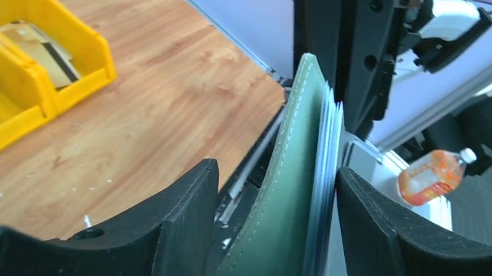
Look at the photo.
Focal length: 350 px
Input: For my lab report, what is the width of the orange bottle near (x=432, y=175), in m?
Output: 0.103 m
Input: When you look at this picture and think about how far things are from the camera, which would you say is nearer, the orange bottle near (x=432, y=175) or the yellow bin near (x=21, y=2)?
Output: The yellow bin
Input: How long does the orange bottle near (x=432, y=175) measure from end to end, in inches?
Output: 8.0 in
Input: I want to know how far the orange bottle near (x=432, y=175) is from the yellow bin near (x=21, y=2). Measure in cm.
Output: 88.8 cm
